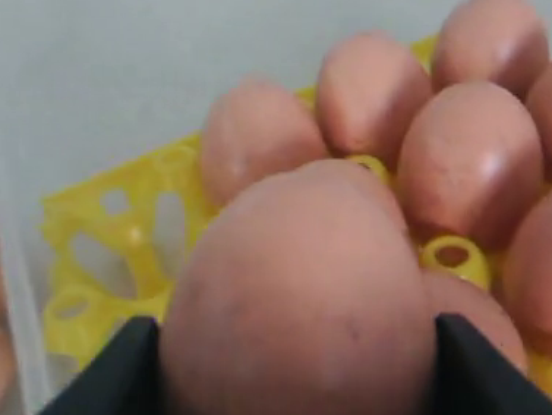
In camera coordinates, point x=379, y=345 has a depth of 9.6 centimeters.
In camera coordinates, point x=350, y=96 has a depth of 23.1 centimeters.
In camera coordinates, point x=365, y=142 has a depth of 23.1 centimeters.
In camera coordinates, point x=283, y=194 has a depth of 10.9 centimeters.
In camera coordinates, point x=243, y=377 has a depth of 9.4 centimeters.
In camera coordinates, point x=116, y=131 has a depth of 36.7 centimeters.
